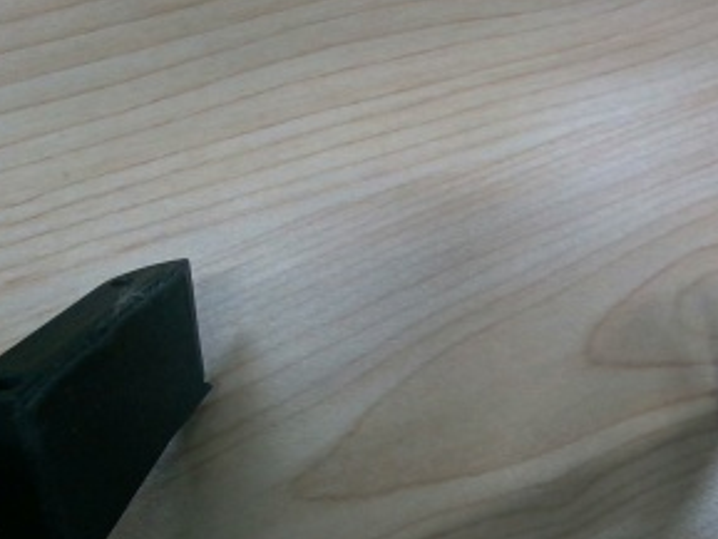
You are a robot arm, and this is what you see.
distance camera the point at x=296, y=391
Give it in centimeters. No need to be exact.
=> 10 cm, roughly.
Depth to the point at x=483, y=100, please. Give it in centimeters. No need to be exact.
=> 12 cm or so.
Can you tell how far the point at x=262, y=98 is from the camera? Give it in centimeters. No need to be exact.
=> The depth is 13 cm.
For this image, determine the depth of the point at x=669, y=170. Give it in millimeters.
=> About 114 mm.
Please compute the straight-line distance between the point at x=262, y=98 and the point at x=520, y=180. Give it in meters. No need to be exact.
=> Around 0.06 m.
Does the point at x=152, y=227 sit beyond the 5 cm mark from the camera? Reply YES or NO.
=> YES
